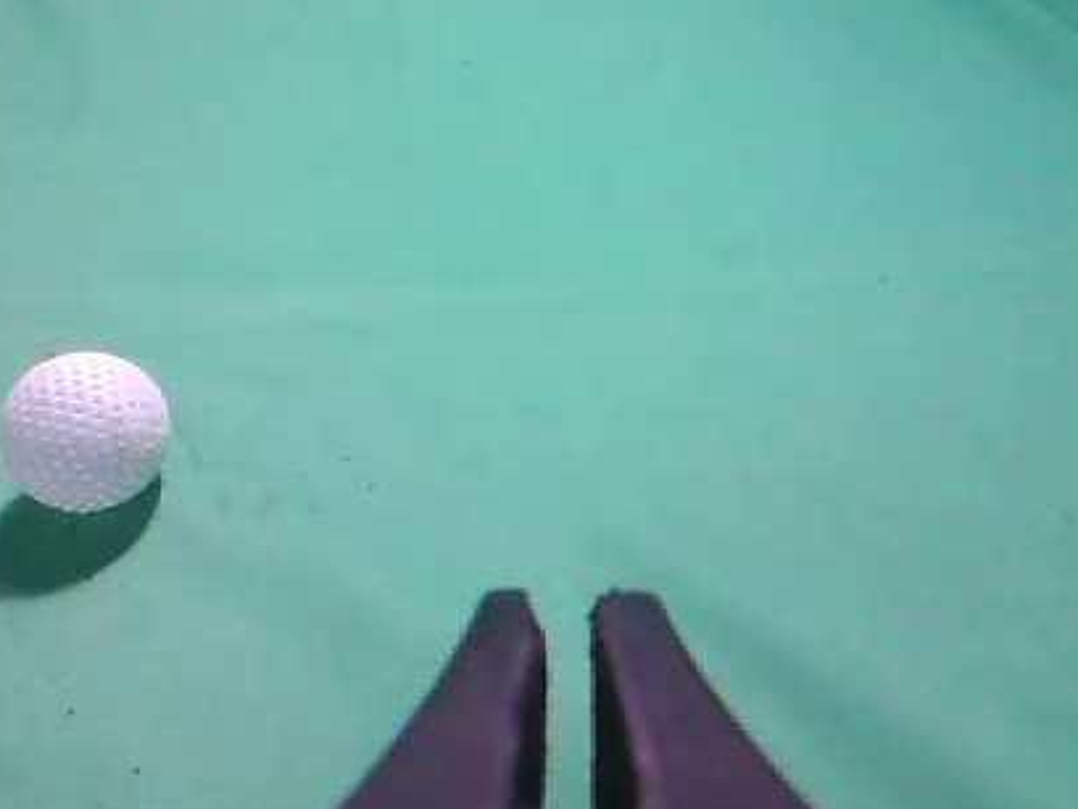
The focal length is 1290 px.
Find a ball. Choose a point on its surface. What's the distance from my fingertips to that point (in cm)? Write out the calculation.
Where the fingertips would meet: at (554, 579), depth ~ 12.1 cm
Ball: at (83, 436), depth ~ 30.4 cm
Ahead = object depth - fingertip depth = 30.4 - 12.1 = 18.3 cm
Right of the fingertips ~ -11.2 cm
Down from the fingertips ~ 0.5 cm
Total distance = sqrt(ahead**2 + right**2 + down**2) = sqrt(18.3**2 + (-11.2)**2 + 0.5**2) = 21.5 cm
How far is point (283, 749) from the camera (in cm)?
26.7
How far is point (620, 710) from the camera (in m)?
0.09
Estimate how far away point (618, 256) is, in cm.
40.3
